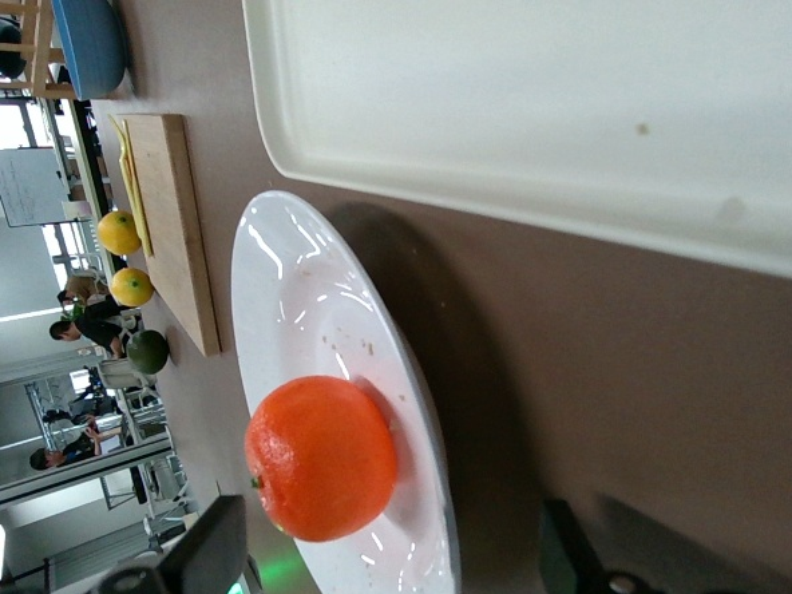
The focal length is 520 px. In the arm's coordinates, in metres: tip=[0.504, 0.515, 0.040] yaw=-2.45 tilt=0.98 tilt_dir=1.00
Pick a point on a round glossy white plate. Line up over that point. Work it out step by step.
Round glossy white plate: at (301, 301)
Spot straight below the gripper: (498, 462)
Error right in the image: about -0.140 m
Error up in the image: about 0.027 m
Image right, in the arm's axes = (cos(yaw), sin(yaw)) = (cos(-2.45), sin(-2.45)) = (-0.770, -0.638)
Image up, in the arm's axes = (-sin(yaw), cos(yaw)) = (0.638, -0.770)
Move = error right * image right + error up * image up = -0.140 * (-0.770, -0.638) + 0.027 * (0.638, -0.770) = (0.125, 0.069) m
Target = tip + move = (0.504, 0.515) + (0.125, 0.069) = (0.629, 0.584) m
Length of the move = sqrt(0.125^2 + 0.069^2) = 0.143 m
Lined up already (within 0.02 m)? 0.143 >= 0.02, so no
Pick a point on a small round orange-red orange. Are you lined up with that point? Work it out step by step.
Small round orange-red orange: at (323, 459)
Spot straight below the gripper: (498, 462)
Error right in the image: about -0.060 m
Error up in the image: about -0.015 m
Image right, in the arm's axes = (cos(yaw), sin(yaw)) = (cos(-2.45), sin(-2.45)) = (-0.770, -0.638)
Image up, in the arm's axes = (-sin(yaw), cos(yaw)) = (0.638, -0.770)
Move = error right * image right + error up * image up = -0.060 * (-0.770, -0.638) + (-0.015) * (0.638, -0.770) = (0.037, 0.050) m
Target = tip + move = (0.504, 0.515) + (0.037, 0.050) = (0.541, 0.565) m
Length of the move = sqrt(0.037^2 + 0.050^2) = 0.062 m
Lined up (within 0.02 m)? 0.062 >= 0.02, so no
